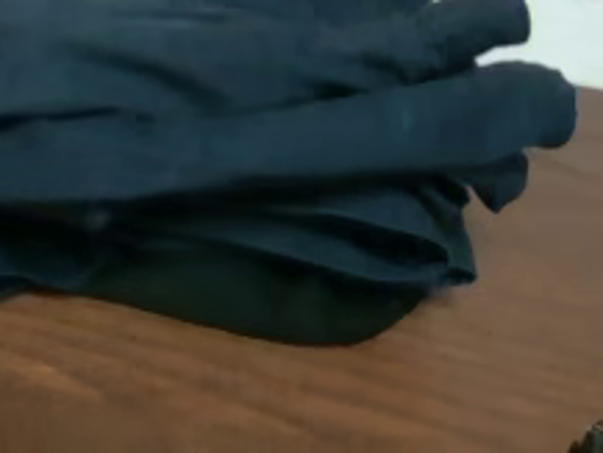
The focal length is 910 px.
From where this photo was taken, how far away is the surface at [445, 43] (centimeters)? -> 34.9 centimeters.
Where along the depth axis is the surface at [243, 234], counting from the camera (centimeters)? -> 33.9 centimeters, roughly.
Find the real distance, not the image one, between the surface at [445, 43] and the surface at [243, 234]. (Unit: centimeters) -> Around 10.5 centimeters, point to point.
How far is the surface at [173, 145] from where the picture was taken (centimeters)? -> Depth: 30.2 centimeters.
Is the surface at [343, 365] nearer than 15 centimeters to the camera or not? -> no
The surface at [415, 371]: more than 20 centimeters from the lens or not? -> yes
